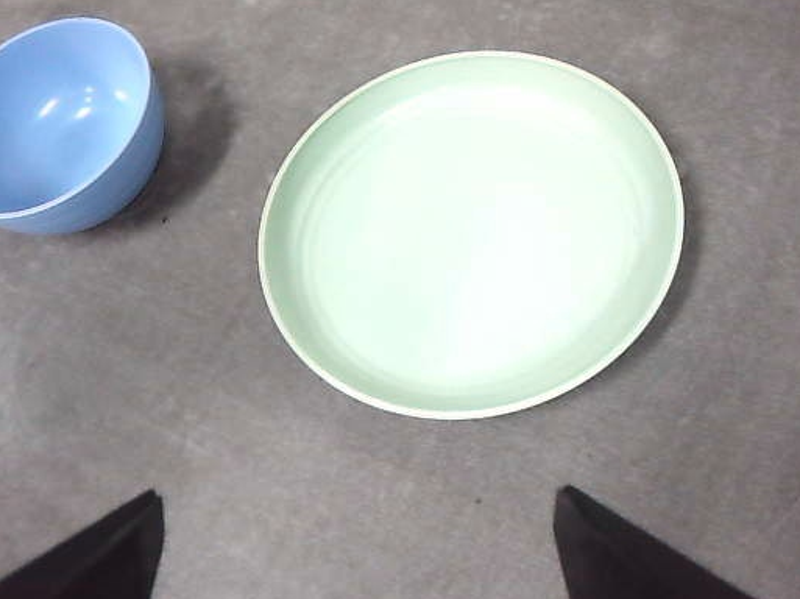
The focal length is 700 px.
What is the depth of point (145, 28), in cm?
47.8
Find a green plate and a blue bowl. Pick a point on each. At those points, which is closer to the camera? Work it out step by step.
Green plate: pixel (473, 223), depth ≈ 35.6 cm
Blue bowl: pixel (46, 142), depth ≈ 43.4 cm
Compare the depths: 35.6 < 43.4
Closer: green plate
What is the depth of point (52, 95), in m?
0.435
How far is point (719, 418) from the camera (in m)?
0.299
